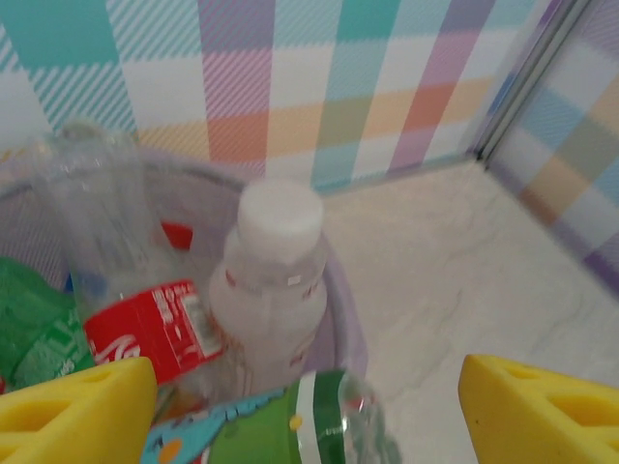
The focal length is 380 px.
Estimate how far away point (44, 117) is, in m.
0.41
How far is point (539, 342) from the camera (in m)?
0.54
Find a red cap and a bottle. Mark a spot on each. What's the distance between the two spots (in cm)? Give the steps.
Red cap: pixel (179, 234), depth ≈ 30.1 cm
Bottle: pixel (267, 292), depth ≈ 18.6 cm
Offset in the image plane ≈ 8.6 cm
Depth offset = 30.1 − 18.6 = 11.5 cm
Total distance = √(offset in the image plane² + depth offset²) = √(8.6² + 11.5²) = 14.4 cm
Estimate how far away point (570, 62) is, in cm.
65.5
